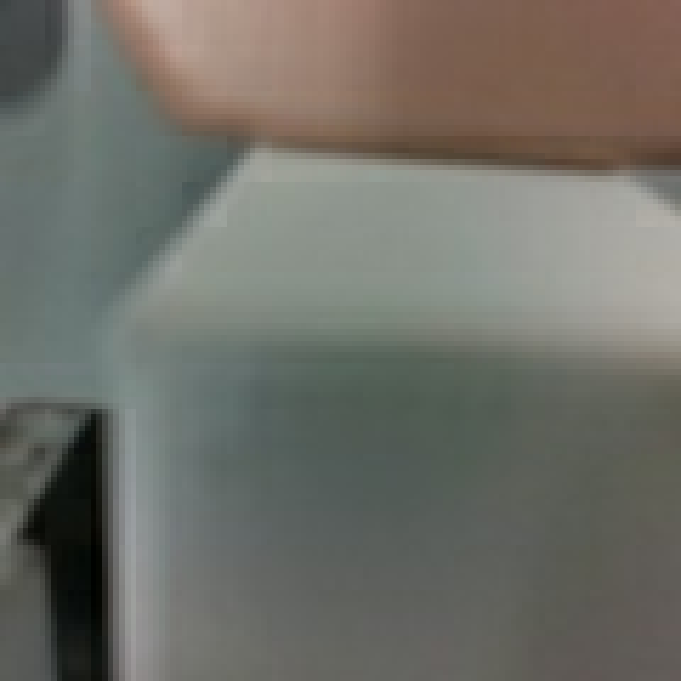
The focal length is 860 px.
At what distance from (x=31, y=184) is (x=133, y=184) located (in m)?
0.023

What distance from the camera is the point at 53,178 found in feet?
0.648

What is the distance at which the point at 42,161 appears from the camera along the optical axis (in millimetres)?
196

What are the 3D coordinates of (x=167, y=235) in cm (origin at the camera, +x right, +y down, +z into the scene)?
(-4.7, -3.1, 20.2)

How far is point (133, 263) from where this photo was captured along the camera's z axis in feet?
0.671

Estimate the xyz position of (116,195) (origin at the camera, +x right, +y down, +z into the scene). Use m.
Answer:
(-0.058, -0.039, 0.199)

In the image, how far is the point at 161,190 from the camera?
0.198m

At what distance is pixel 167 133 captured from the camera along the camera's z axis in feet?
0.637

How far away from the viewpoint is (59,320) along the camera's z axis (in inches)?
8.19

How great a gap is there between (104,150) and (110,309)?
37mm

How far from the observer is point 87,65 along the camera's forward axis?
189 millimetres

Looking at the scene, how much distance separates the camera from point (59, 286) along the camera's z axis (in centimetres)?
20.6

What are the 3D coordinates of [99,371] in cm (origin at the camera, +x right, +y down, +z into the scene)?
(-6.5, 0.1, 21.0)

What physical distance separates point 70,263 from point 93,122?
33mm

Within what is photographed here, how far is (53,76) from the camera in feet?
0.623

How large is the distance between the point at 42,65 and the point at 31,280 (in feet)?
0.160
